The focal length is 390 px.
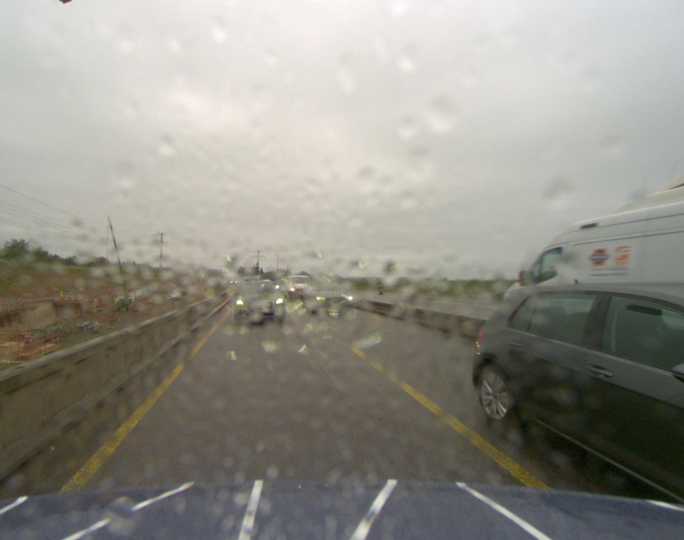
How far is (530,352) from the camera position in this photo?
15.1 ft

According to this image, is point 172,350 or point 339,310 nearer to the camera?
point 172,350

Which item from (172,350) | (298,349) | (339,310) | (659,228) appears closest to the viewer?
(659,228)

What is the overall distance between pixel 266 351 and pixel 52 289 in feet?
240

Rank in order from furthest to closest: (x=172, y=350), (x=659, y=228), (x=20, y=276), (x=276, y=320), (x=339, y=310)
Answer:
(x=20, y=276) > (x=339, y=310) > (x=276, y=320) > (x=172, y=350) > (x=659, y=228)

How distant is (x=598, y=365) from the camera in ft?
12.1

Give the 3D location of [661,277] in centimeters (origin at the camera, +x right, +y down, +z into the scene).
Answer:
(453, 13, 696)

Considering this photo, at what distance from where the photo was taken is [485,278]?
154 ft

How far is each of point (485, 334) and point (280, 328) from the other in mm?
9202

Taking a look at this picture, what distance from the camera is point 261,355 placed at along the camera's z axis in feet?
27.6

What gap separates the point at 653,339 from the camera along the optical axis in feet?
9.88

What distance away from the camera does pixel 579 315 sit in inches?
141

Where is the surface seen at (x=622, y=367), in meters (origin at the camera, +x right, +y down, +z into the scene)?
(2.17, 0.79, 3.71)

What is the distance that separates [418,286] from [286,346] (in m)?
44.4

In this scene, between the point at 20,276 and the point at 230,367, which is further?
the point at 20,276

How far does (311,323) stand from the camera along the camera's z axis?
46.8ft

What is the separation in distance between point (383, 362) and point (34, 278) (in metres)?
77.4

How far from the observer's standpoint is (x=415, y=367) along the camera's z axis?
7.54m

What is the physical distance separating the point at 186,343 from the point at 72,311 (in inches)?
2656

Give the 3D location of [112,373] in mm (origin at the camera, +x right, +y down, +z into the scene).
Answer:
(-3179, 1429, 4852)

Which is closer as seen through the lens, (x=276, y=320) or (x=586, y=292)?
(x=586, y=292)

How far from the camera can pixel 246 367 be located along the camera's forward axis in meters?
7.24

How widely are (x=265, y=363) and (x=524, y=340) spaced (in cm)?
469
